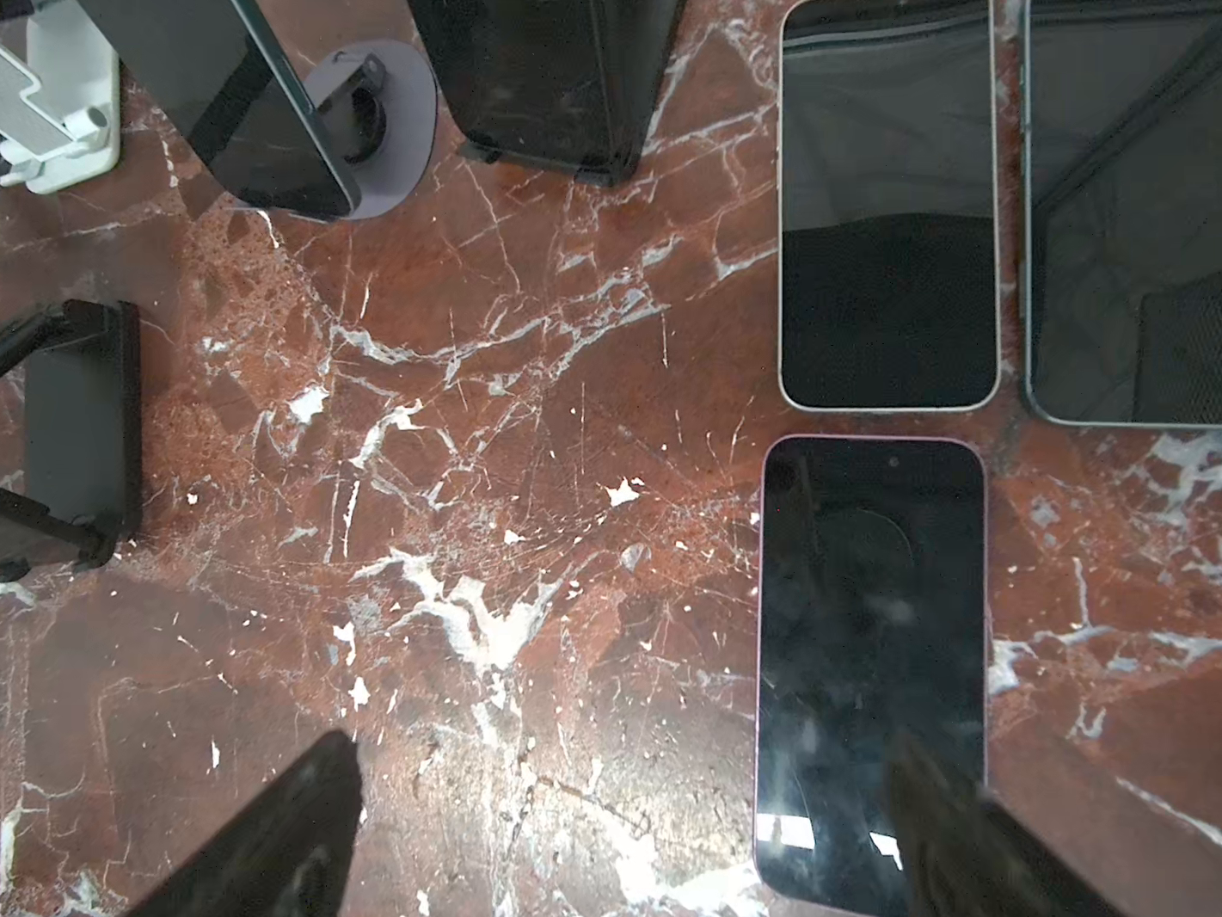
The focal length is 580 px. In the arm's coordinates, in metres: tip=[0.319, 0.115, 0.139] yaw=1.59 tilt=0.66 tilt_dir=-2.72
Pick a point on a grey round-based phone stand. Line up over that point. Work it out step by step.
Grey round-based phone stand: pixel (386, 174)
Going straight down, the gripper lands at: (708, 618)
Error right in the image ~ -0.143 m
Error up in the image ~ 0.185 m
Image right, in the arm's axes = (cos(yaw), sin(yaw)) = (cos(1.59), sin(1.59)) = (-0.019, 1.000)
Image up, in the arm's axes = (-sin(yaw), cos(yaw)) = (-1.000, -0.019)
Move = error right * image right + error up * image up = -0.143 * (-0.019, 1.000) + 0.185 * (-1.000, -0.019) = (-0.182, -0.147) m
New position = tip + move = (0.319, 0.115) + (-0.182, -0.147) = (0.137, -0.032) m
Distance to move = sqrt((-0.182)**2 + (-0.147)**2) = 0.234 m
Lined up to begin with (within 0.02 m)? 0.234 >= 0.02, so no
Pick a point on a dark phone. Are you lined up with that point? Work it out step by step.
Dark phone: pixel (873, 507)
Going straight down, the gripper lands at: (708, 618)
Error right in the image ~ 0.059 m
Error up in the image ~ 0.039 m
Image right, in the arm's axes = (cos(yaw), sin(yaw)) = (cos(1.59), sin(1.59)) = (-0.019, 1.000)
Image up, in the arm's axes = (-sin(yaw), cos(yaw)) = (-1.000, -0.019)
Move = error right * image right + error up * image up = 0.059 * (-0.019, 1.000) + 0.039 * (-1.000, -0.019) = (-0.040, 0.058) m
New position = tip + move = (0.319, 0.115) + (-0.040, 0.058) = (0.279, 0.173) m
Distance to move = sqrt((-0.040)**2 + 0.058**2) = 0.070 m
Lined up (within 0.02 m)? 0.070 >= 0.02, so no
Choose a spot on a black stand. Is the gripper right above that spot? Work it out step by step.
Black stand: pixel (76, 439)
Going straight down, the gripper lands at: (708, 618)
Error right in the image ~ -0.320 m
Error up in the image ~ 0.073 m
Image right, in the arm's axes = (cos(yaw), sin(yaw)) = (cos(1.59), sin(1.59)) = (-0.019, 1.000)
Image up, in the arm's axes = (-sin(yaw), cos(yaw)) = (-1.000, -0.019)
Move = error right * image right + error up * image up = -0.320 * (-0.019, 1.000) + 0.073 * (-1.000, -0.019) = (-0.067, -0.321) m
New position = tip + move = (0.319, 0.115) + (-0.067, -0.321) = (0.252, -0.206) m
Distance to move = sqrt((-0.067)**2 + (-0.321)**2) = 0.328 m
Lined up (within 0.02 m)? 0.328 >= 0.02, so no
